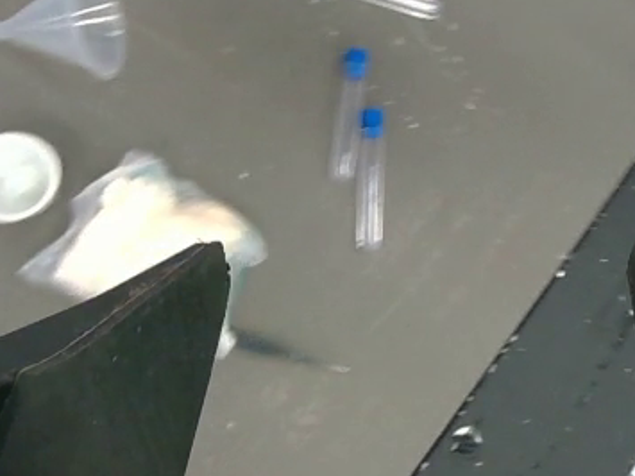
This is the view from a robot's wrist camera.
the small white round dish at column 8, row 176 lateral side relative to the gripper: left
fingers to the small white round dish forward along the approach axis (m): 0.140
